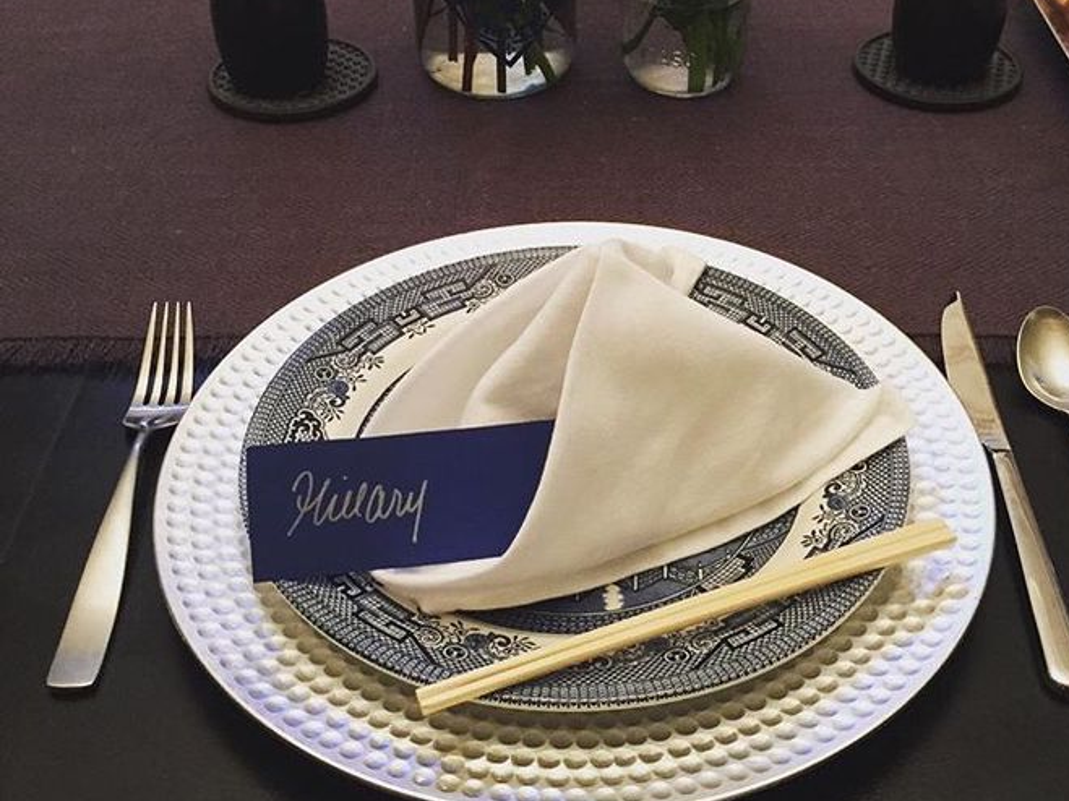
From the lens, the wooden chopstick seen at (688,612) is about 76.3 centimetres away.
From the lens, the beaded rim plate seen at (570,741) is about 73.7 centimetres away.
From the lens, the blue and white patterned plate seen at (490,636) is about 76.3 centimetres away.
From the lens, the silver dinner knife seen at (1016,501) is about 85.2 centimetres away.
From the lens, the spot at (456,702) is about 72.8 centimetres away.
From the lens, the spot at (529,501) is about 79.4 centimetres away.
